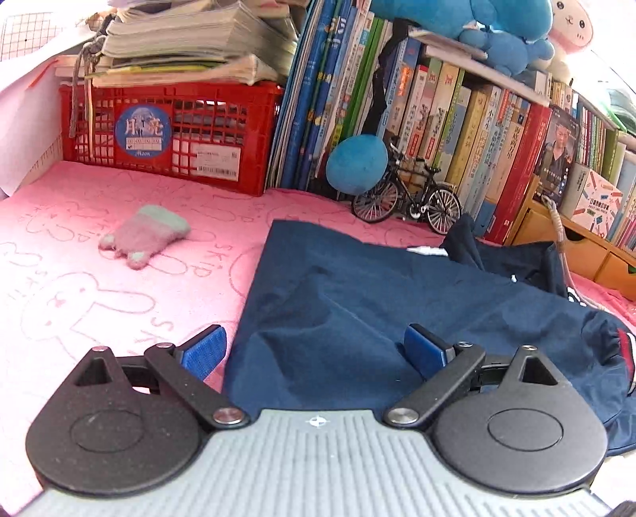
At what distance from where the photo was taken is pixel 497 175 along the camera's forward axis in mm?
368

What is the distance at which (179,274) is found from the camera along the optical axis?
211 mm

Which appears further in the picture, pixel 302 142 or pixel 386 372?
pixel 302 142

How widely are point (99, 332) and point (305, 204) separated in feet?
0.88

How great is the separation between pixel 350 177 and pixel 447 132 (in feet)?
0.54

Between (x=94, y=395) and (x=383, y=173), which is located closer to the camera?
(x=94, y=395)

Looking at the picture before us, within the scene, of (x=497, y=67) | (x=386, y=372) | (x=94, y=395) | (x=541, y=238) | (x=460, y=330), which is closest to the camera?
(x=94, y=395)

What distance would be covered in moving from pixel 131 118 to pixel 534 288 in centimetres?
52.7

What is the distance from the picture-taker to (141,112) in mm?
315

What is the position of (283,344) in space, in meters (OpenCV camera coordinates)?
(-0.016, 0.042, 0.141)

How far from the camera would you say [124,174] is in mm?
333

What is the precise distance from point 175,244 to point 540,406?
265 millimetres

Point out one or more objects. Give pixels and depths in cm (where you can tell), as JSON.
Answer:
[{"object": "red crate", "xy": [171, 135], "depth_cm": 33.1}, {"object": "pink bunny-print blanket", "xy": [80, 278], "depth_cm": 17.6}, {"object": "small plush mitten", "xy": [147, 235], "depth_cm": 22.8}, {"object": "navy blue jacket", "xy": [358, 302]}, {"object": "blue plush ball", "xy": [356, 163], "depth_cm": 32.7}, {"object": "model bicycle", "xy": [410, 195], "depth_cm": 36.5}]

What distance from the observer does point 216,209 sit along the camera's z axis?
0.31 meters

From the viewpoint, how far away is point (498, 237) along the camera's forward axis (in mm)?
389

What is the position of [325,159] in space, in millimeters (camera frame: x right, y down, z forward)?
(10, -120, 351)

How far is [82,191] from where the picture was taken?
0.28m

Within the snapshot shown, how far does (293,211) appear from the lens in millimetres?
338
